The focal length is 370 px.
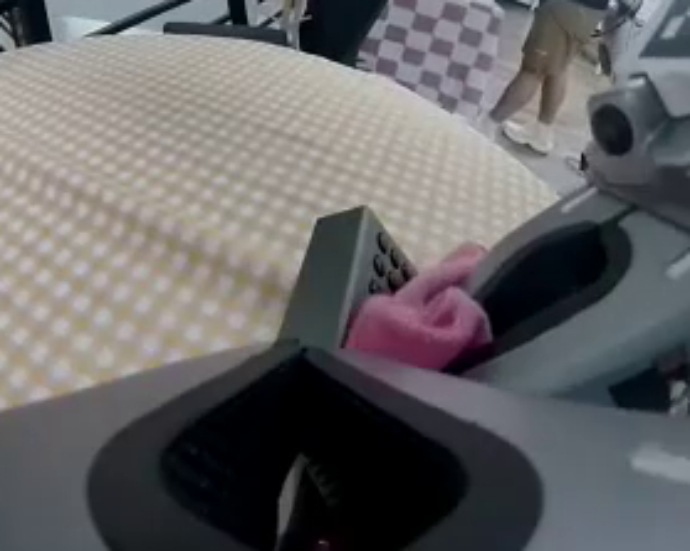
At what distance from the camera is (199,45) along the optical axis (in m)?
0.44

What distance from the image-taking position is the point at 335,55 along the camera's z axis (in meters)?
0.80

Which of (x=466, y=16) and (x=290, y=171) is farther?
(x=466, y=16)

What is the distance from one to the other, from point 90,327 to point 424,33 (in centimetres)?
116.7

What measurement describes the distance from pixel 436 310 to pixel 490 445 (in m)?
0.05

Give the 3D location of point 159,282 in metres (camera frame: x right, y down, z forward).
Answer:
(-0.123, 0.009, 0.235)

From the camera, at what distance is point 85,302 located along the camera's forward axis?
0.21m

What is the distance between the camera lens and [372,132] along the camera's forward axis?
39.1cm

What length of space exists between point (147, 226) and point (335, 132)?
0.721ft

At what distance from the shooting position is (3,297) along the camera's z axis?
0.20 metres

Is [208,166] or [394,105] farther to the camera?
[394,105]

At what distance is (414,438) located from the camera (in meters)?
0.08

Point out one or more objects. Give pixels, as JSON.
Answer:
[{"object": "cloth", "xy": [421, 310]}]

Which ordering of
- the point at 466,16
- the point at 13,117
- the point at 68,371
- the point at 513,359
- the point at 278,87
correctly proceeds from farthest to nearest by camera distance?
the point at 466,16 → the point at 278,87 → the point at 13,117 → the point at 68,371 → the point at 513,359

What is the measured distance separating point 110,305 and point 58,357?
0.04 metres

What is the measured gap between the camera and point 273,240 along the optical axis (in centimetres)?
27.7

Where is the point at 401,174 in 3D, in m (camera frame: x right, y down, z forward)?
(0.058, -0.098, 0.359)

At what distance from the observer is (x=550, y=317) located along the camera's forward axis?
0.319 ft
